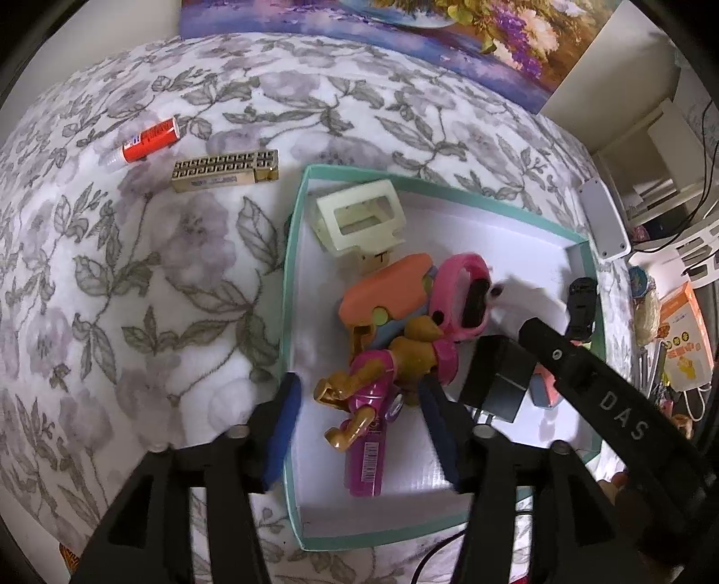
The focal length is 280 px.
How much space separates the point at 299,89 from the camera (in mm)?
197

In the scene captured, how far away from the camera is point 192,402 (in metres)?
0.138

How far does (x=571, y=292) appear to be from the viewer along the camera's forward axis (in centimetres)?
22.0

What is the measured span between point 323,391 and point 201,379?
0.261ft

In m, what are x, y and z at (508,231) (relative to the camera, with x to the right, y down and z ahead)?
(0.137, -0.070, 0.217)

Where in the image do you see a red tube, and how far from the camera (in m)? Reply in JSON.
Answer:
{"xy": [150, 139], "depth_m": 0.144}

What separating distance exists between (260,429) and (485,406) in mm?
133

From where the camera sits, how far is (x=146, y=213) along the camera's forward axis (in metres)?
0.151

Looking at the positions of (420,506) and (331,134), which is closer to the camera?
(420,506)

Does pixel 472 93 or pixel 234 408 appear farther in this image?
pixel 472 93

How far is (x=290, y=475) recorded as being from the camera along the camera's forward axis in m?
0.123

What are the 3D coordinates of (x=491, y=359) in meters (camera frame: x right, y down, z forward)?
(0.085, 0.032, 0.160)

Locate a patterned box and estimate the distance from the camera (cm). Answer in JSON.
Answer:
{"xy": [224, 170], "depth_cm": 15.6}

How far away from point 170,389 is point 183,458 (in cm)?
9.7

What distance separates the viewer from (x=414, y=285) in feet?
0.522

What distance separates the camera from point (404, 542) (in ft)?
0.477

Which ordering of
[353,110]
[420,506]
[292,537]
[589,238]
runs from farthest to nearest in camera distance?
[589,238] > [353,110] > [420,506] > [292,537]

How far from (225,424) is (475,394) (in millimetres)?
155

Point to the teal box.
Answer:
[292, 314]

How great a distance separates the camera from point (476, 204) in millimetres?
189
